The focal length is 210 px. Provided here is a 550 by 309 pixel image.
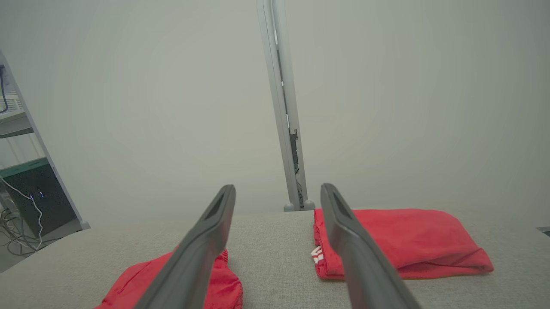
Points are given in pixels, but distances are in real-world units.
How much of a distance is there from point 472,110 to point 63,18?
1.319 metres

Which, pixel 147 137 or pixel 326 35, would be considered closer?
pixel 326 35

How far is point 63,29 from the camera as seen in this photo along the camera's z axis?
2.209 ft

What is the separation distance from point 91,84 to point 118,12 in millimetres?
265

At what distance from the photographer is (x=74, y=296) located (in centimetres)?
30.6

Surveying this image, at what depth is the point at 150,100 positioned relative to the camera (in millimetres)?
718

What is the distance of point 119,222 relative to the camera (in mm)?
921

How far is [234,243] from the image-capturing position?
374 mm

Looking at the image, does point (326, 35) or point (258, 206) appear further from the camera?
point (258, 206)

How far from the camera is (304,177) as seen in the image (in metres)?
0.741

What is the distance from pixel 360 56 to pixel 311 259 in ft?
1.843

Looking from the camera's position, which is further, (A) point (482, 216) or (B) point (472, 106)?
(B) point (472, 106)

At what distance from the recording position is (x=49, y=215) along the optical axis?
1.538 m

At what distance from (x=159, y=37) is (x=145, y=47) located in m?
0.062

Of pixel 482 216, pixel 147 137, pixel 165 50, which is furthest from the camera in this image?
pixel 147 137

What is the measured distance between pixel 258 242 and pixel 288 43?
550 millimetres

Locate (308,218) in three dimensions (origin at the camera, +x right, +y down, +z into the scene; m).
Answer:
(0.069, 0.096, 0.430)

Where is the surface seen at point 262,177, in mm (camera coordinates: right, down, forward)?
(-43, 24, 752)

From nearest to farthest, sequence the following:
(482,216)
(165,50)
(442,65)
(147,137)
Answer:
(482,216)
(442,65)
(165,50)
(147,137)

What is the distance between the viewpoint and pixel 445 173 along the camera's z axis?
0.656 meters

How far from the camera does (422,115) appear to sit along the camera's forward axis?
611mm

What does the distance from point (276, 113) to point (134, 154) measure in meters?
0.566

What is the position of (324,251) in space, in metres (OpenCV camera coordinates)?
(0.064, 0.104, 0.273)
